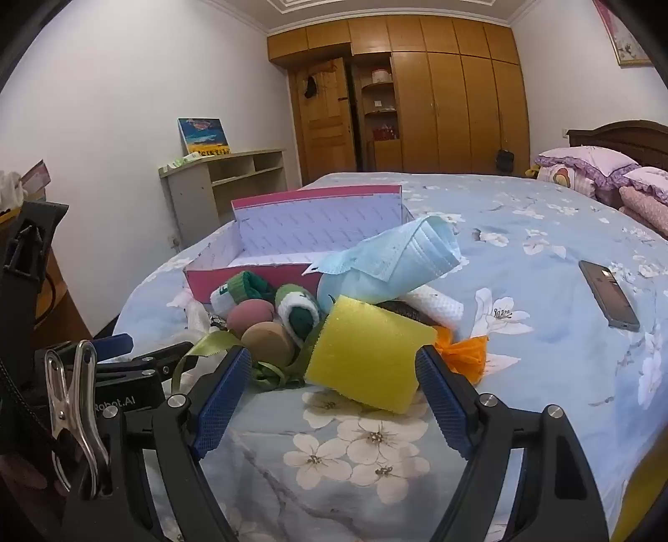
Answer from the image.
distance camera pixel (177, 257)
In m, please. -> 0.455
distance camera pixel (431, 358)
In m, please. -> 0.097
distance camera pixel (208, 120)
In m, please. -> 1.586
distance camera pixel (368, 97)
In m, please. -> 2.726
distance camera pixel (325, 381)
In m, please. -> 0.147
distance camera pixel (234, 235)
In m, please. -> 0.399
